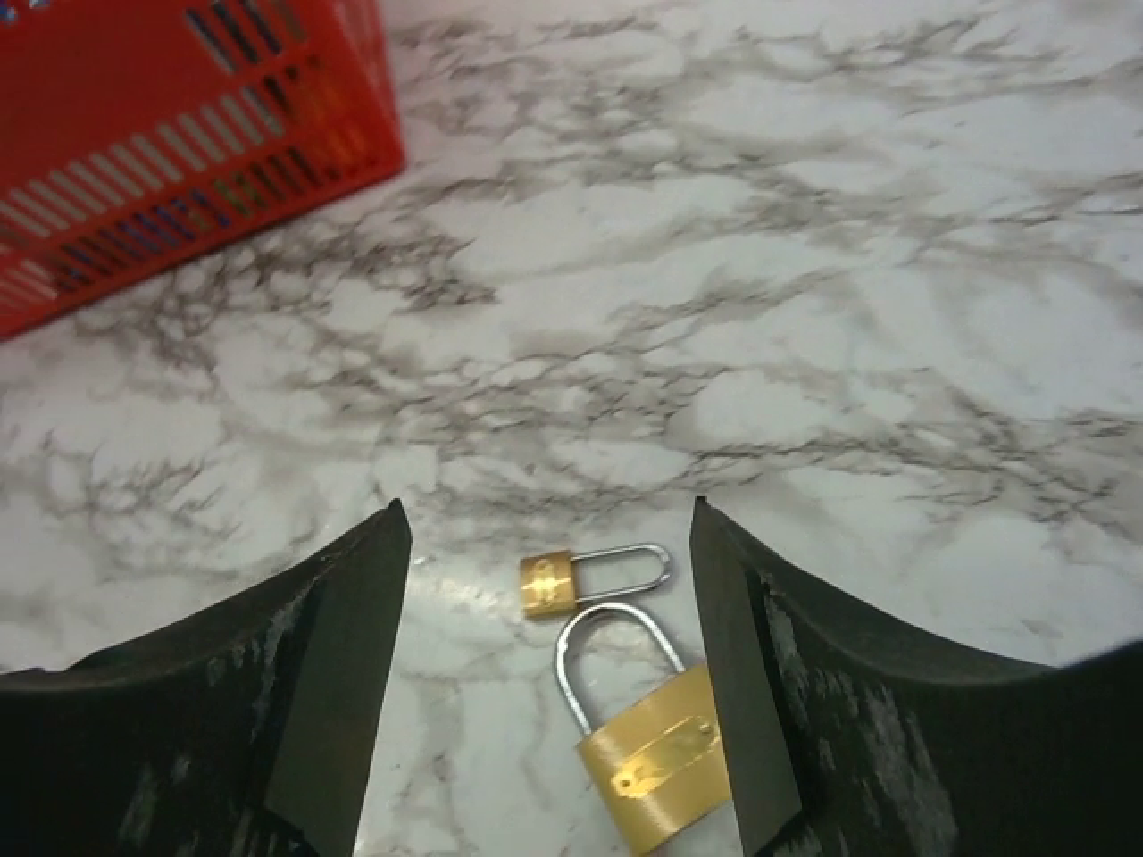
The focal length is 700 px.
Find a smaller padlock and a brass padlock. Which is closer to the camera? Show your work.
Smaller padlock: pixel (549, 590), depth ≈ 33.4 cm
Brass padlock: pixel (652, 759), depth ≈ 28.7 cm
Depths: 28.7 < 33.4
Closer: brass padlock
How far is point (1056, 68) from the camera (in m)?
0.404
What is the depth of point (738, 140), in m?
0.443
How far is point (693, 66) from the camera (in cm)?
48.3
